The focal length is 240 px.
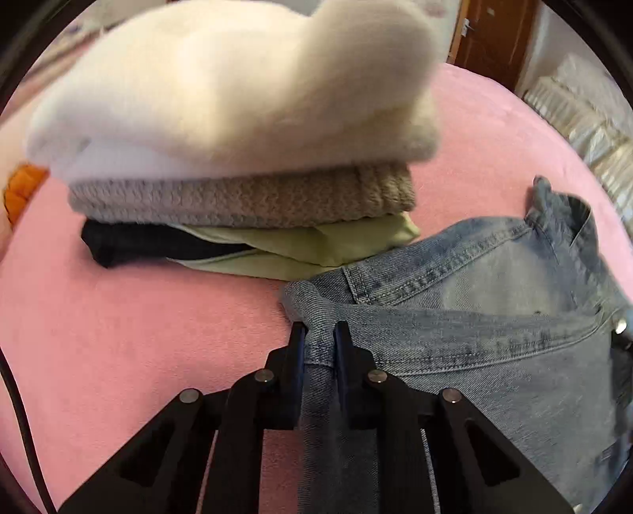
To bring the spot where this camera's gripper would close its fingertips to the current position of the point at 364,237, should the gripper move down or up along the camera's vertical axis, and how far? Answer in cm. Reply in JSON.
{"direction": "up", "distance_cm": 5.2}

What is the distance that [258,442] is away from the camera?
51 mm

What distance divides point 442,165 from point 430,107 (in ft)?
0.536

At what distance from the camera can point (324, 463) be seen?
89 mm

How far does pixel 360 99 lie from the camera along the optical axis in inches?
2.71

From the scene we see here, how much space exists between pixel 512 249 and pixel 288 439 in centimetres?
21.6

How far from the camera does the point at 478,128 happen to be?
29.4 centimetres

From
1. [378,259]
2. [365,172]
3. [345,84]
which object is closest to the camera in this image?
[345,84]

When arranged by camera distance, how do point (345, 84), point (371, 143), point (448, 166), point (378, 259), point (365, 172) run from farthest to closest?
point (448, 166) > point (378, 259) > point (365, 172) > point (371, 143) > point (345, 84)

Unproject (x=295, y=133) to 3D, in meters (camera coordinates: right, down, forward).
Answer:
(-0.007, -0.050, 0.081)

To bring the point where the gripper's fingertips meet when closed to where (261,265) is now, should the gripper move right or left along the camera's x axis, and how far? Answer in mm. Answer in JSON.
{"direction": "left", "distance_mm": 33}

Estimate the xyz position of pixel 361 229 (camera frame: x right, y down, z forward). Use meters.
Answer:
(0.027, -0.022, 0.136)

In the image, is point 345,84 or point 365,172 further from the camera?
point 365,172

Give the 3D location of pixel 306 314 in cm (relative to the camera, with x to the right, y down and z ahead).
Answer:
(-0.5, 2.3, 12.1)

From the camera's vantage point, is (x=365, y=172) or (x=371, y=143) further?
(x=365, y=172)

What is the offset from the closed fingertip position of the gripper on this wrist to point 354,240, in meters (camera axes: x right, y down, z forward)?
(0.023, -0.051, 0.008)

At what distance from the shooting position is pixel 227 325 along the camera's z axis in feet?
0.435

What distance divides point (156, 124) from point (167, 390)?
0.450 ft

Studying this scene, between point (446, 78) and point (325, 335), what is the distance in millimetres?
822

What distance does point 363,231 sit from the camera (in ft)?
0.448

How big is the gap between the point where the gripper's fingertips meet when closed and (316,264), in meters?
0.040

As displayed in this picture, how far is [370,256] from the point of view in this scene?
14.1cm

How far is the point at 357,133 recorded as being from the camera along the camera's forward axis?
0.086 metres

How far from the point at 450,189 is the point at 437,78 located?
0.585 m

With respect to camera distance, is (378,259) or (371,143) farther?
(378,259)

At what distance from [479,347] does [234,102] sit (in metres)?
0.173

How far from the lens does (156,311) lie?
0.430 feet
